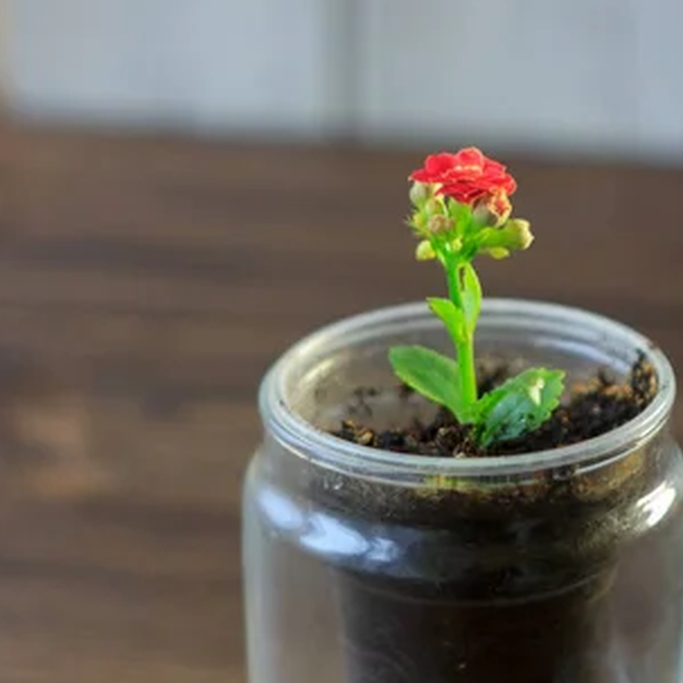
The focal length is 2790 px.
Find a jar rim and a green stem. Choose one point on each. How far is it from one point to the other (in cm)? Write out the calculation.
Jar rim: at (445, 465), depth ≈ 46.5 cm
Green stem: at (467, 343), depth ≈ 48.1 cm
Offset across the image ≈ 2.2 cm
Depth offset = 48.1 − 46.5 = 1.6 cm
Distance = √(offset across the image² + depth offset²) = √(2.2² + 1.6²) = 2.7 cm
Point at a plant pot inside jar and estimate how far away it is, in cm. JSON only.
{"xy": [485, 598], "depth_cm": 47.8}
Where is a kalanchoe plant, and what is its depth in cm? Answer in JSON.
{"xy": [456, 242], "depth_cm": 46.6}
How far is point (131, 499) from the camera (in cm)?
65.9
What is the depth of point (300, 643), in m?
0.52
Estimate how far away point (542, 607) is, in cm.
48.4
